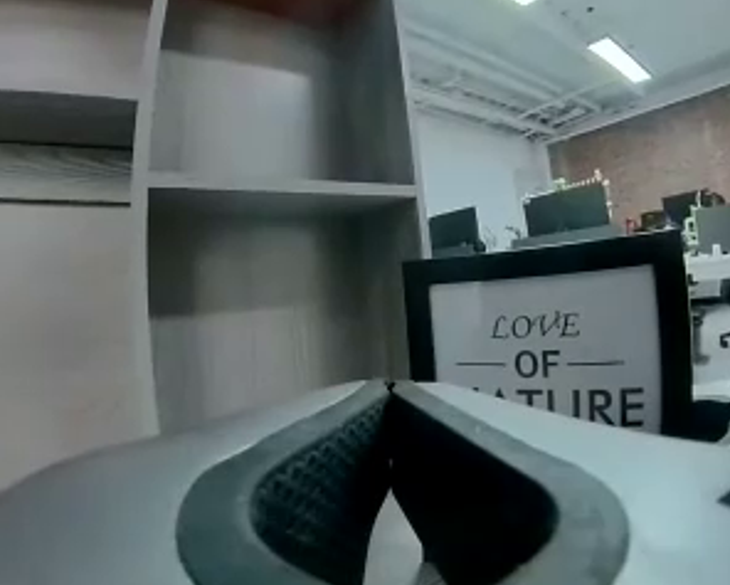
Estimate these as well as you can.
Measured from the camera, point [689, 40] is 349 cm away.
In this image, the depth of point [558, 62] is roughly 440 cm.
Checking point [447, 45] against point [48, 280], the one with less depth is point [48, 280].
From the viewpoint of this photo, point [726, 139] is 426 cm away.
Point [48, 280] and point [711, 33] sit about 715 cm from each other.
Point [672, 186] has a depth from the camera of 508 cm.
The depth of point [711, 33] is 322 cm.
